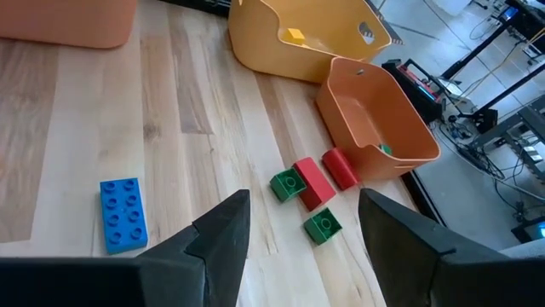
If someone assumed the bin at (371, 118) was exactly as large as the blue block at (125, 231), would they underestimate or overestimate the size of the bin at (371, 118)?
underestimate

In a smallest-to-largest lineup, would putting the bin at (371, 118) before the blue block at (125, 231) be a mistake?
yes

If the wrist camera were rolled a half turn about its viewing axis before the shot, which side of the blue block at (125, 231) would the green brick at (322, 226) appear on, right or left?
left

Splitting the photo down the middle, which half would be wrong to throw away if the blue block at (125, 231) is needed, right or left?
left

